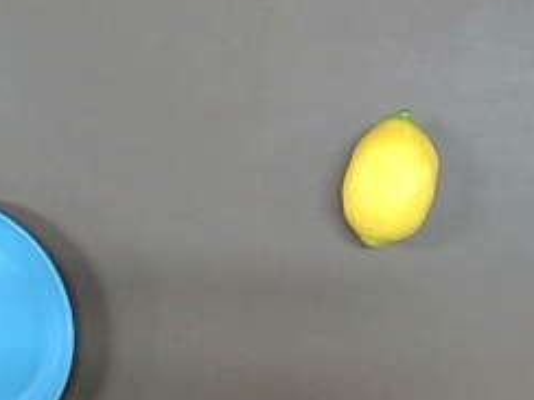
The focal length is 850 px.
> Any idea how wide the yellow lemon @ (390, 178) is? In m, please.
0.07
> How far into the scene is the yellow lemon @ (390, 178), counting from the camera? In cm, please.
54
